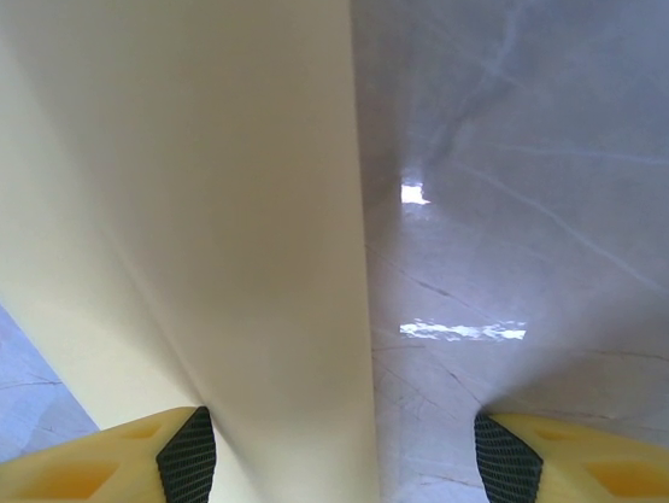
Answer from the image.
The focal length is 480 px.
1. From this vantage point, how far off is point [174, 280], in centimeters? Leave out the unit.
8.2
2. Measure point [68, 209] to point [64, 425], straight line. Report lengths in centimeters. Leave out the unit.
10.6
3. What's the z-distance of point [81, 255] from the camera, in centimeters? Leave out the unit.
8.6
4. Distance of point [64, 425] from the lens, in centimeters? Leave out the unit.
15.3
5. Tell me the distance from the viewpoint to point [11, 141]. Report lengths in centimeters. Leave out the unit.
7.3
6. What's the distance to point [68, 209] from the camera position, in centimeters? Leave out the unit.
7.9
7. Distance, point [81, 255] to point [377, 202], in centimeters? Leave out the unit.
5.7
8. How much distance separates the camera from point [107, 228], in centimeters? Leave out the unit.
7.9
